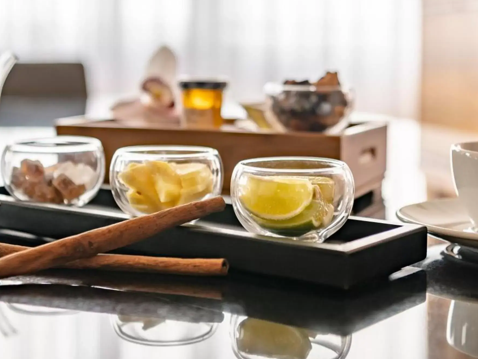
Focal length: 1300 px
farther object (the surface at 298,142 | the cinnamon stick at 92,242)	surface at 298,142
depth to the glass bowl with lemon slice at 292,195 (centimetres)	82
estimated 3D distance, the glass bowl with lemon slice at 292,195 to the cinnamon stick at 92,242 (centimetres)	13
